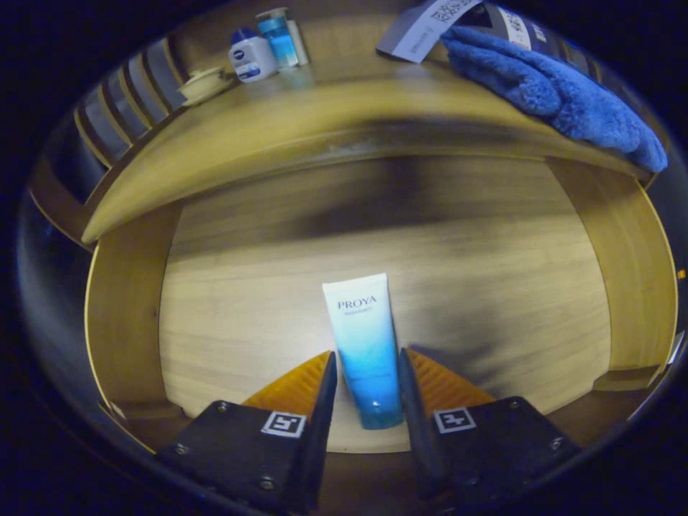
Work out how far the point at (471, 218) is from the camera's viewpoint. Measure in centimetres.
approximately 18.5 centimetres
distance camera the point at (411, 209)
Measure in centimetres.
approximately 20.0 centimetres
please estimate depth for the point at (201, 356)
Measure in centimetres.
approximately 18.2 centimetres
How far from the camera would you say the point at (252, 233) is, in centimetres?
approximately 22.3 centimetres
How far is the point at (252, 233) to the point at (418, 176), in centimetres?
approximately 17.8 centimetres
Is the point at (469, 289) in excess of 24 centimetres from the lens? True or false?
false
